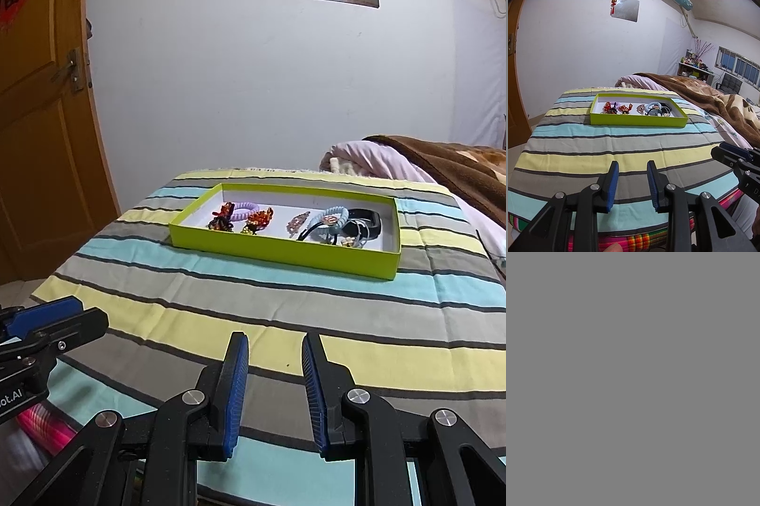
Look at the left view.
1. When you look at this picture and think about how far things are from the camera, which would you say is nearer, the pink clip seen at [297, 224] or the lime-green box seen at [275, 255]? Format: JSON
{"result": "lime-green box"}
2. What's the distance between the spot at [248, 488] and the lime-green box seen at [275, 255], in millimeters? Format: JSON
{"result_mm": 236}
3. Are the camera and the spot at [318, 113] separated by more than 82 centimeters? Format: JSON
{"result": true}
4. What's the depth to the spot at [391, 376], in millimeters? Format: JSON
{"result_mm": 189}
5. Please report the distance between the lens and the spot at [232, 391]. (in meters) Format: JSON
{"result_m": 0.082}
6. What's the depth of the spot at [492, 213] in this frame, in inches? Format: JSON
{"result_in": 19.3}
